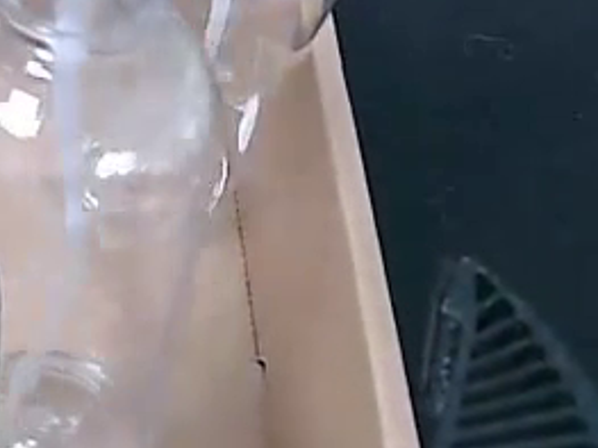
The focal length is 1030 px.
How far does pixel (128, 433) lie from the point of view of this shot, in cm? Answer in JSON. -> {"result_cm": 18.4}
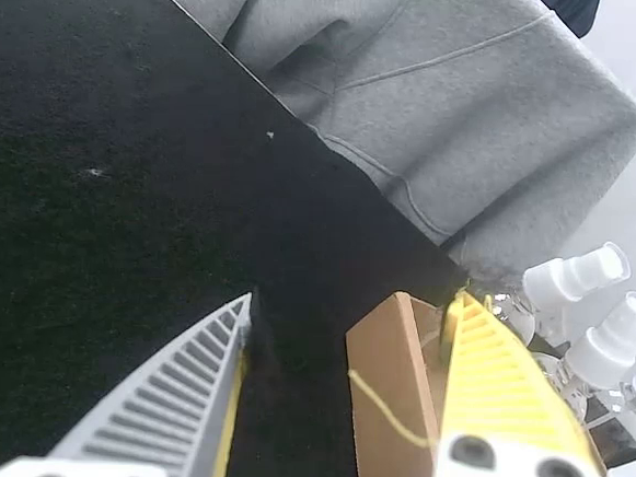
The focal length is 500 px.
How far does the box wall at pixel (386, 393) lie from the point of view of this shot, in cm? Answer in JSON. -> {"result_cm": 26.5}
